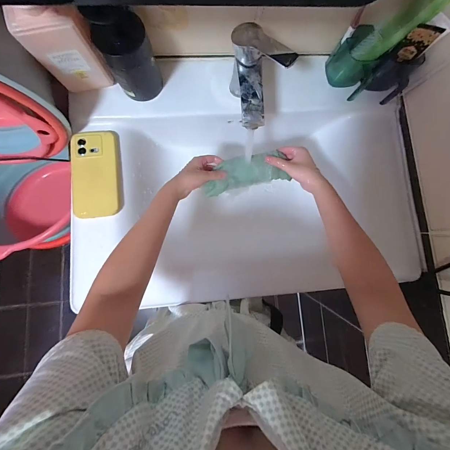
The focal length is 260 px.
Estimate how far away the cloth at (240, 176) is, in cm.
52.6
